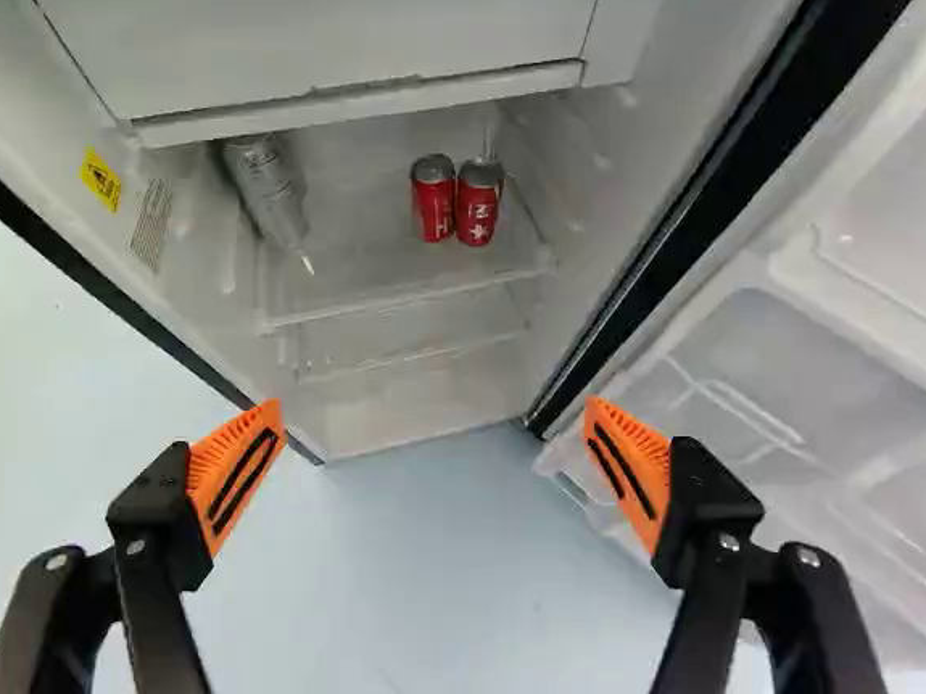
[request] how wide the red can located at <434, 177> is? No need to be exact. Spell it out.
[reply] two inches
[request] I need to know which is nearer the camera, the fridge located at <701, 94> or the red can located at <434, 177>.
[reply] the fridge
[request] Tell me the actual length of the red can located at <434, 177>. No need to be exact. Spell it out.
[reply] four inches
